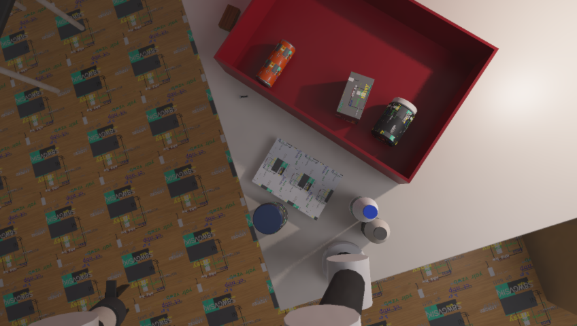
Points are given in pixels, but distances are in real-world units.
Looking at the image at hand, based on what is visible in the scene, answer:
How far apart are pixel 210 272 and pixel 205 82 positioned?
99.9 centimetres

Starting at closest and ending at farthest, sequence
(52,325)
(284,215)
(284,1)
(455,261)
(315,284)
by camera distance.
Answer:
(52,325) → (284,215) → (315,284) → (284,1) → (455,261)

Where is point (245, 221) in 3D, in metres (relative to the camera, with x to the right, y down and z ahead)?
(-0.219, 0.300, 1.872)

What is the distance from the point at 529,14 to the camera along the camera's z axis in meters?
1.011

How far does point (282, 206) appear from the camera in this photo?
0.988 metres

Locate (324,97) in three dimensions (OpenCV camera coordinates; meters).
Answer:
(0.105, -0.189, 1.043)

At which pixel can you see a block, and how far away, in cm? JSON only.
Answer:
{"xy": [229, 17], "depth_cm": 106.8}

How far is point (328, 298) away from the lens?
0.572 m

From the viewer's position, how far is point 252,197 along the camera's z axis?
1.043 meters

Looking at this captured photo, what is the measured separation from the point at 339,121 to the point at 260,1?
0.396 meters

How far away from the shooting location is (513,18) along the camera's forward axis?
3.328 feet

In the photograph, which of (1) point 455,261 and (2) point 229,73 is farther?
(1) point 455,261

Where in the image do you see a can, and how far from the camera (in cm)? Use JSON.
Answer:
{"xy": [275, 63], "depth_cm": 101.0}

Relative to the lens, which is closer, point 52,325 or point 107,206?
point 52,325

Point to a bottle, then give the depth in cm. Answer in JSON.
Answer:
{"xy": [363, 208], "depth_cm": 79.8}

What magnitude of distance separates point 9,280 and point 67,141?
0.811 metres

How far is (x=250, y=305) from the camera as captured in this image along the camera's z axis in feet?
6.027

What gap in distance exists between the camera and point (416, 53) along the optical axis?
1.029 meters

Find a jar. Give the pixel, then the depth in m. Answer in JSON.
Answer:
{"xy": [394, 121], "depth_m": 0.945}

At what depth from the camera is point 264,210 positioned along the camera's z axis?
2.967 feet

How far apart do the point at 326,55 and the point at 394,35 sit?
0.201 metres
